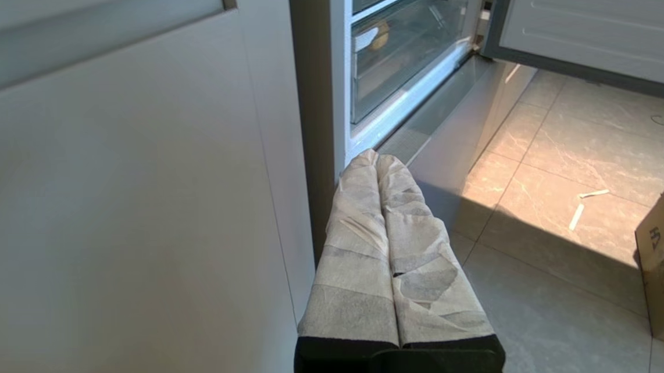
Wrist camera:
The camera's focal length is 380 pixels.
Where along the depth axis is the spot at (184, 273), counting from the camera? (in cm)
I'd say 37.8 centimetres.

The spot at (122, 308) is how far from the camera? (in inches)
About 13.0 inches.

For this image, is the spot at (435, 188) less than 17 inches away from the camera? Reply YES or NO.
NO

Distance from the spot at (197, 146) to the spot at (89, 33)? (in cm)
Around 11.7 centimetres, point to point.

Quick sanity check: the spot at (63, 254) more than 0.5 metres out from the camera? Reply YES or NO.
NO

